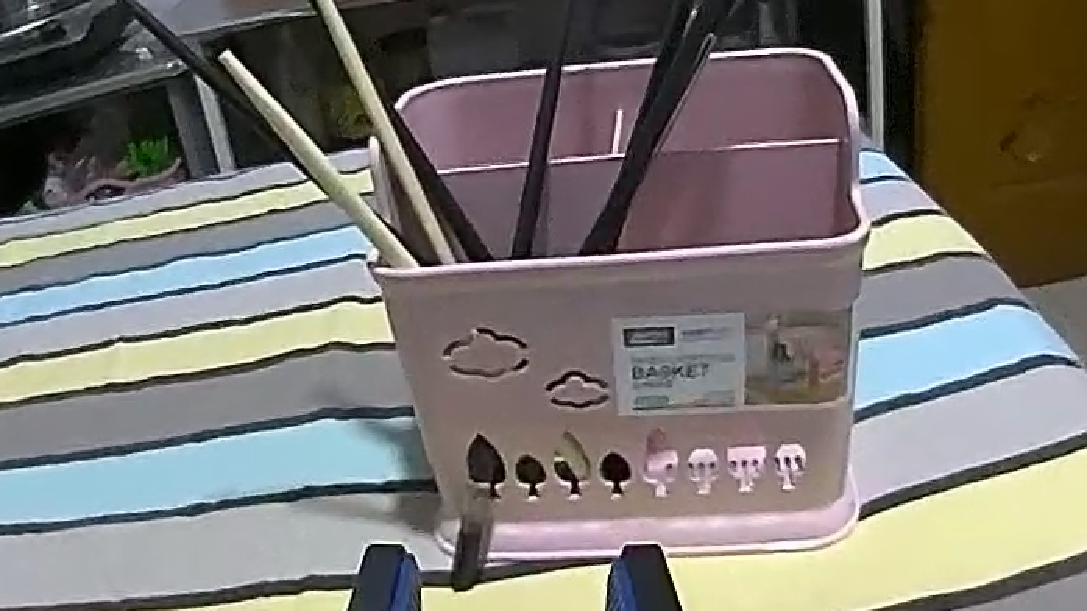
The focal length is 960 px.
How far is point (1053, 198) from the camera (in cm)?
159.5
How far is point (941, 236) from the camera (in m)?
0.459
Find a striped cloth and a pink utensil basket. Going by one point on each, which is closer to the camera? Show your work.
Striped cloth: at (152, 404), depth ≈ 44.6 cm
Pink utensil basket: at (663, 390), depth ≈ 28.3 cm
Comparison: 28.3 < 44.6
Closer to the camera: pink utensil basket
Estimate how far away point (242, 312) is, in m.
0.513
